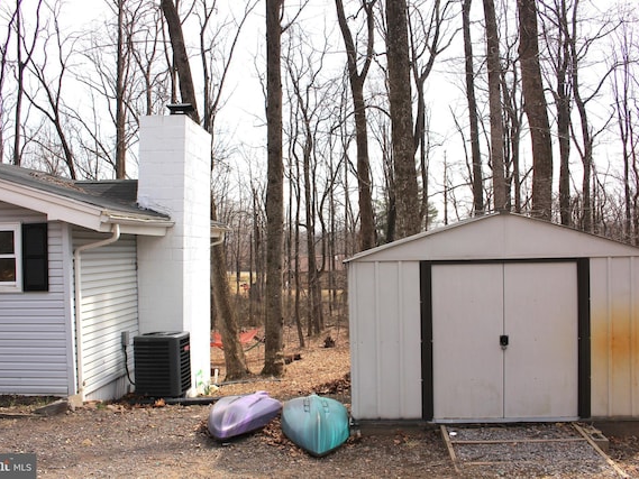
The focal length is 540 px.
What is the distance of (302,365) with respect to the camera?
1542 cm

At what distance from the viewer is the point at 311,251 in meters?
25.4

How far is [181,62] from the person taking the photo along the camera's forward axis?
13.2 meters

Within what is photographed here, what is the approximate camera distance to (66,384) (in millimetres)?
6810

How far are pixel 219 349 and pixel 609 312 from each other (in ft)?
57.0

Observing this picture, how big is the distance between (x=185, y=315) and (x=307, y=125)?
18403 mm

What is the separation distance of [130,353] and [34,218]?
8.76 feet

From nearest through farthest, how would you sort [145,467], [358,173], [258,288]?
[145,467], [358,173], [258,288]

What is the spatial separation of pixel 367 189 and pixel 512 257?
29.3 ft

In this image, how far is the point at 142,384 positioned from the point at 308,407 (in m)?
3.19

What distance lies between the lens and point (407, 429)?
18.8 ft

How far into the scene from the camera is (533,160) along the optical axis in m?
10.8

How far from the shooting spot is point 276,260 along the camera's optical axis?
11.8 meters

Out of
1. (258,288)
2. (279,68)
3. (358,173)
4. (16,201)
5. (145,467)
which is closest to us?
(145,467)

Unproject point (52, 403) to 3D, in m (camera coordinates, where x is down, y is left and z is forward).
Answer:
(2.01, 3.28, 6.58)

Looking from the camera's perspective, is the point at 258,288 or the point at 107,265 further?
the point at 258,288

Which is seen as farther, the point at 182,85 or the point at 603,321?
the point at 182,85

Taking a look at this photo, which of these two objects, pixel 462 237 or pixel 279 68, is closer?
pixel 462 237

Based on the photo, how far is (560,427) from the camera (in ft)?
18.5

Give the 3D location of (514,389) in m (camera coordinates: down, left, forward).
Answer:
(1.61, -2.10, 5.77)

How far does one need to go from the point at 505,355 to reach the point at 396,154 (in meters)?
4.42

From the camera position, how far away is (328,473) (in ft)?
16.2

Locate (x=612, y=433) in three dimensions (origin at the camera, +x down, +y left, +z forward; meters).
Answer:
(2.06, -3.11, 5.72)
